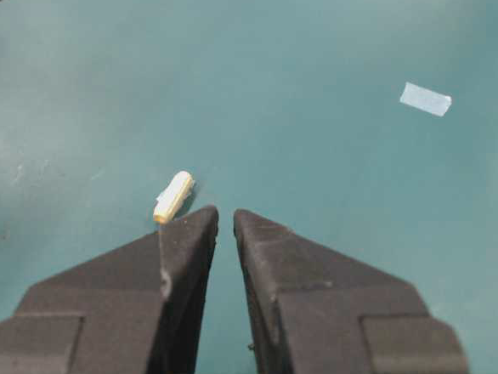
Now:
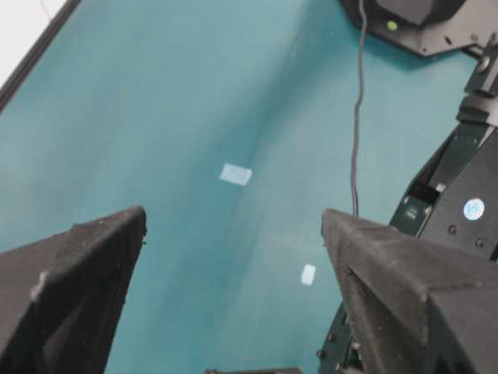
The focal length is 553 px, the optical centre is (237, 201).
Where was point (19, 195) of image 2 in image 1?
[57, 80]
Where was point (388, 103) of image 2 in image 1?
out of view
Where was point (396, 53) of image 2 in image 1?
out of view
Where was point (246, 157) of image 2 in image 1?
[440, 80]
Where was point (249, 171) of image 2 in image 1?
[446, 98]
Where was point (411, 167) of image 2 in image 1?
out of view
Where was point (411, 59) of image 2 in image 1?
out of view
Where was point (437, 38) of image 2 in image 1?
out of view
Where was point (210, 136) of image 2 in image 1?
[378, 44]
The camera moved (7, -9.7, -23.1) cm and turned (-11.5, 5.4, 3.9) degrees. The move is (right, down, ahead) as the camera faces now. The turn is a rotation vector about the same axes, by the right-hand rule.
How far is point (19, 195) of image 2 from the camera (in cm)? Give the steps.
In image 1: (57, 80)
Lens distortion: small
Corrected for the turn = (57, 80) rotated by (11.5, -5.4, -3.9) degrees = (-30, -35)
Parallax in y = -35 - 195 = -230 px
Pixels from centre = -35 - 201 = -236 px
Depth = (focal length * move down - pixels from centre * move ahead) / parallax = (553 * (-9.7) - (-236) * (-23.1)) / (-230) = (-5364.1 - 5451.6) / (-230) = -10815.7 / (-230) = 47.0 cm
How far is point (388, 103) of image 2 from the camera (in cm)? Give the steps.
In image 1: out of view, so can't triangulate
Estimated depth ≈ 60.5 cm
